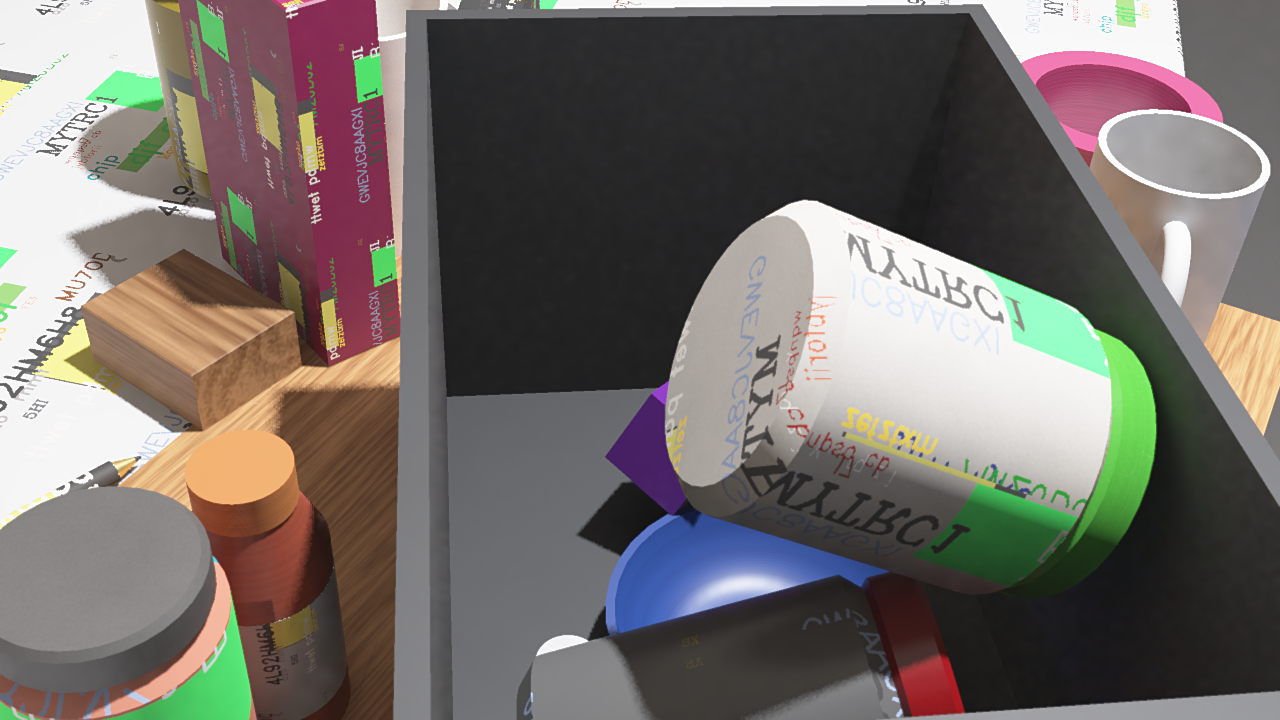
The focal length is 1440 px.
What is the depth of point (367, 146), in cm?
55.1
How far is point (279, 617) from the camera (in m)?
0.417
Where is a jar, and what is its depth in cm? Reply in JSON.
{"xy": [906, 410], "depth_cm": 33.0}
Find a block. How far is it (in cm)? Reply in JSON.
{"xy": [192, 337], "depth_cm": 56.6}
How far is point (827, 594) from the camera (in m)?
0.385
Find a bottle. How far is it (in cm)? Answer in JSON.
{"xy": [274, 573], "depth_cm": 40.9}
